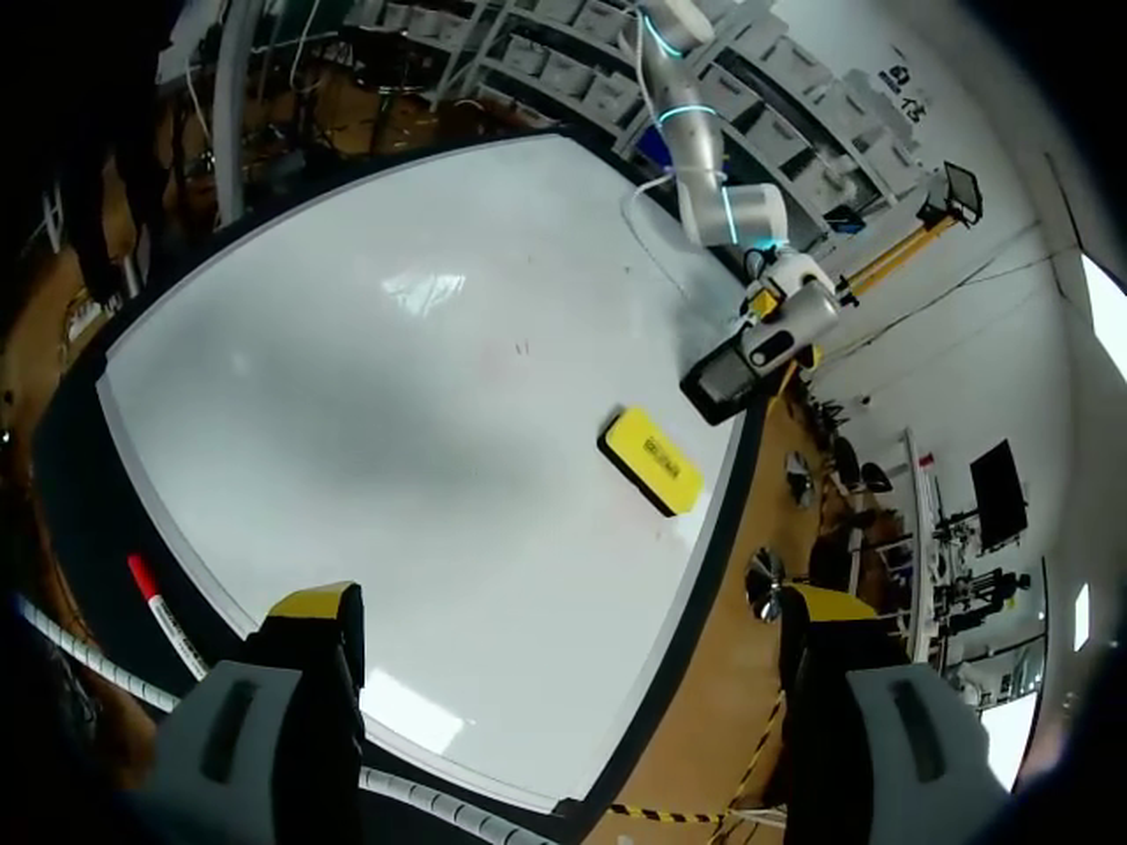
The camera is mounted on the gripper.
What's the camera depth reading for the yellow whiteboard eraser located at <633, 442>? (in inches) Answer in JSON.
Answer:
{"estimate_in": 13.2}
